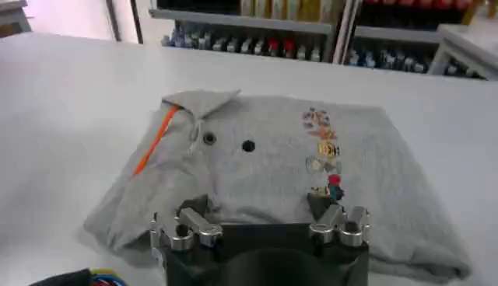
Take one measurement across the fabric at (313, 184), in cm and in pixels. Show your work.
Actual size ≈ 30.9 cm
Opposite edges: (125, 166), (436, 196)
Size in pixels = √((436 − 125)² + (196 − 166)²) = 312 px
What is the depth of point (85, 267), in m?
0.182
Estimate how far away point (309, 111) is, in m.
0.349
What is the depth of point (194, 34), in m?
1.414
